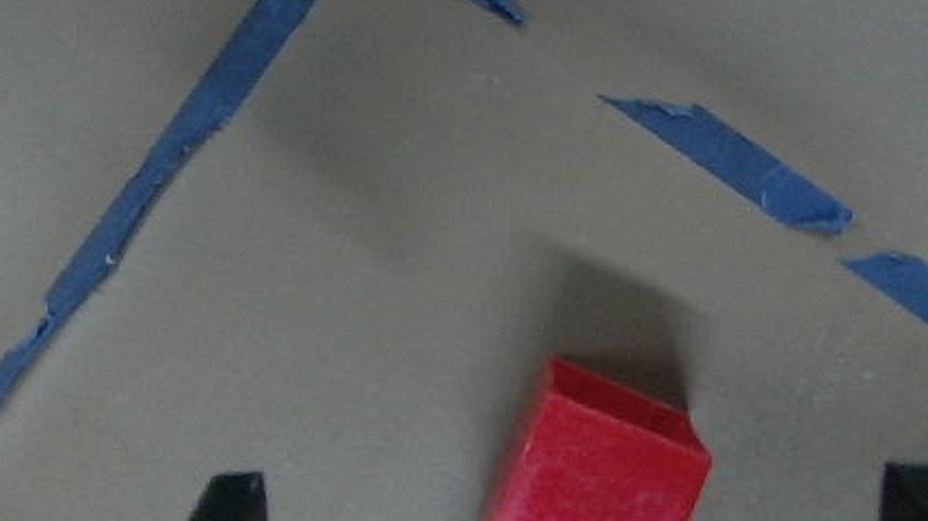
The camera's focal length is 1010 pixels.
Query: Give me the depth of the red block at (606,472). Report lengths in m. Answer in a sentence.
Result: The red block at (606,472) sits 0.172 meters from the camera.
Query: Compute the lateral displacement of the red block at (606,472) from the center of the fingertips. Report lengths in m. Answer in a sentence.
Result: Taken left-right from the claw, the red block at (606,472) is located 0.008 meters right.
